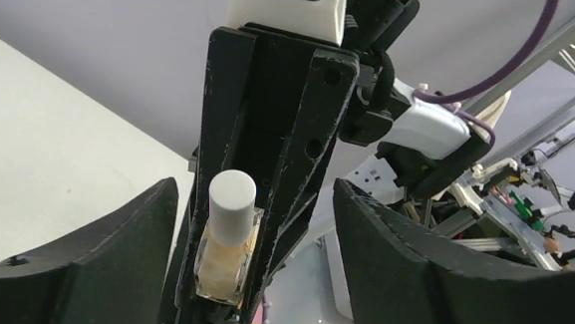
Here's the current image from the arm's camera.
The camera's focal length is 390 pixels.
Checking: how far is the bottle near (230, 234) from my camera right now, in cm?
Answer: 13.9 cm
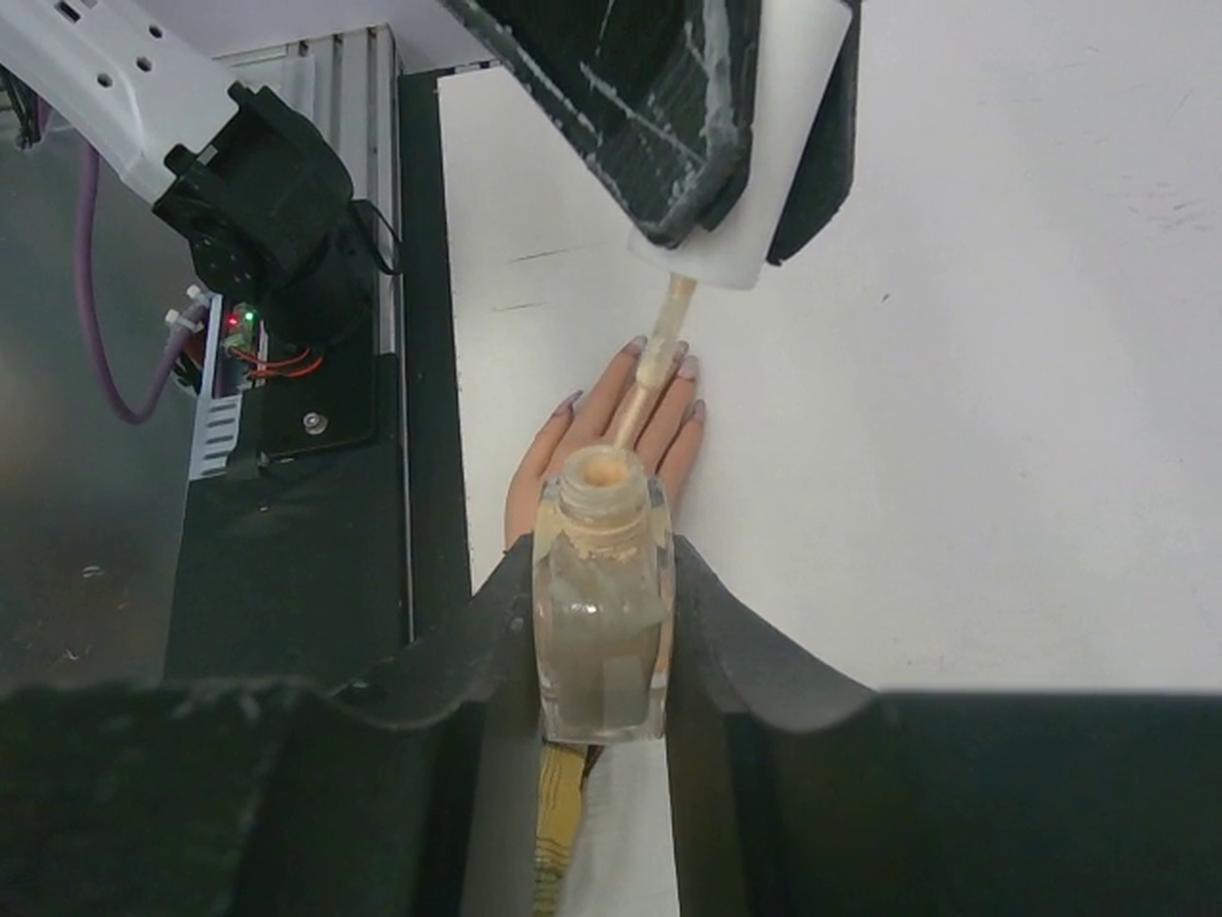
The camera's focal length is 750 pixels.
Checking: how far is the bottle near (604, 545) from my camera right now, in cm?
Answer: 10.8 cm
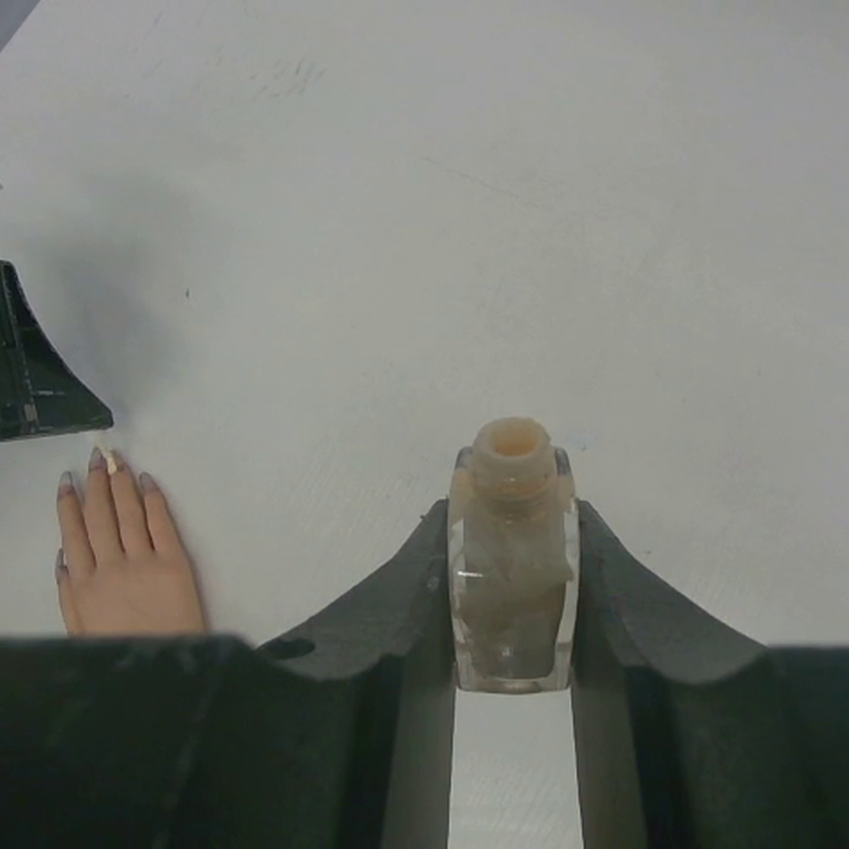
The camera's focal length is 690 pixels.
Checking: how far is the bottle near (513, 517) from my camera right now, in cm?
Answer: 11.0 cm
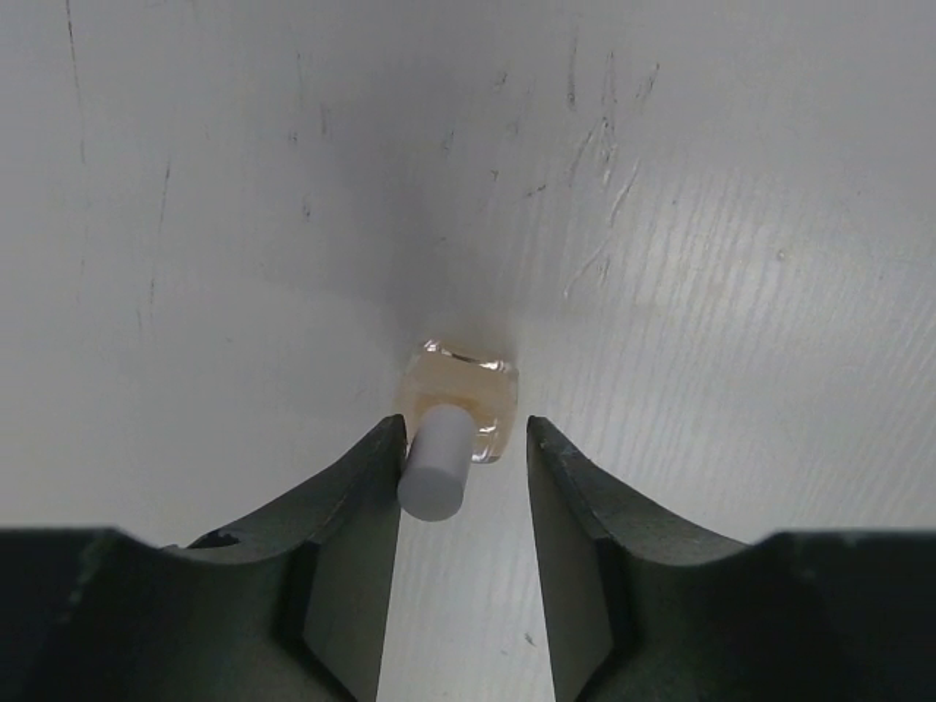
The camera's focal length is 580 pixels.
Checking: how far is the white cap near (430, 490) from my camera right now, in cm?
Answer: 12.8 cm
